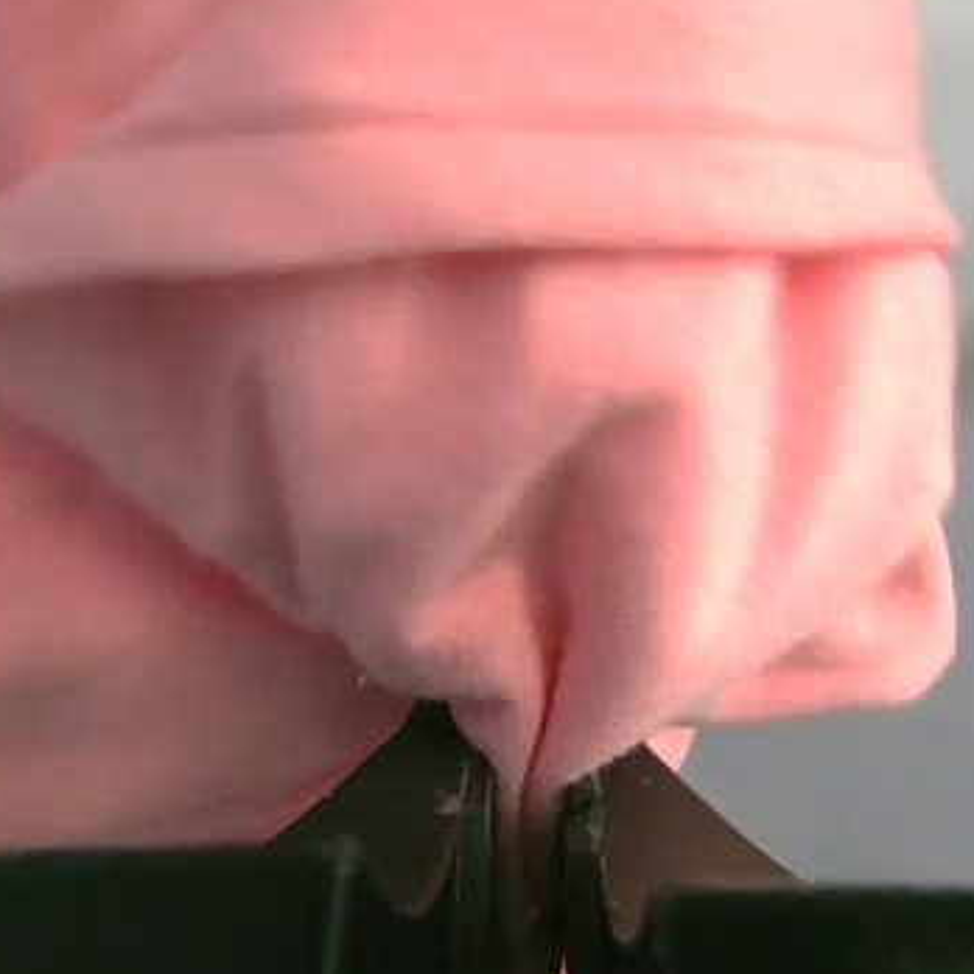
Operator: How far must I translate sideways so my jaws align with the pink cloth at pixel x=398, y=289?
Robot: Left: 0.013m
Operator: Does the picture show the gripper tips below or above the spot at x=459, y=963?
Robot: Above
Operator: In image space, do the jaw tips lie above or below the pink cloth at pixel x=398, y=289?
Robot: Below
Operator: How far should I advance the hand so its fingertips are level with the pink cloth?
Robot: 0.006m
